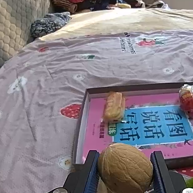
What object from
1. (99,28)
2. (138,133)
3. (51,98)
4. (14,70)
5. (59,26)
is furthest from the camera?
(59,26)

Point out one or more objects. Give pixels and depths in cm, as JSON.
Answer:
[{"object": "walnut", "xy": [125, 170], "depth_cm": 9.4}, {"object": "red wrapped sweet", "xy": [191, 96], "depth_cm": 38.5}, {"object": "strawberry sheet", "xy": [35, 111], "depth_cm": 49.8}]

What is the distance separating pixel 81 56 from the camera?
71.6 cm

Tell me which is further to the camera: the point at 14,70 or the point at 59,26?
the point at 59,26

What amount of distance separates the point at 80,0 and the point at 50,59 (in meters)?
1.143

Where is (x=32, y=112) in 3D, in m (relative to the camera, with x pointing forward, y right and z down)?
(0.492, -0.169, 0.041)

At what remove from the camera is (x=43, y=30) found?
1185 mm

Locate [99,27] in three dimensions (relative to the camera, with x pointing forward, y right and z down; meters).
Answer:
(1.092, 0.007, -0.402)

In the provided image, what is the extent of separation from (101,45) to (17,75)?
35.8 cm

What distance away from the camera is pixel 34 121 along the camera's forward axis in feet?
1.523

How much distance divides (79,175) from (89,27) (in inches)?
45.25

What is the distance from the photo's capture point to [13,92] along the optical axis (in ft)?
1.924

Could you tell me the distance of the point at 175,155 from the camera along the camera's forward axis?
1.065ft

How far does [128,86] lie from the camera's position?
1.592 feet

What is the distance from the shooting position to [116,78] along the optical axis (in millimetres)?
549

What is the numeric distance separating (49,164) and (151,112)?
0.250 meters

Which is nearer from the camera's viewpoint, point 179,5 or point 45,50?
point 45,50

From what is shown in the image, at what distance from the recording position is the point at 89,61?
0.674 meters
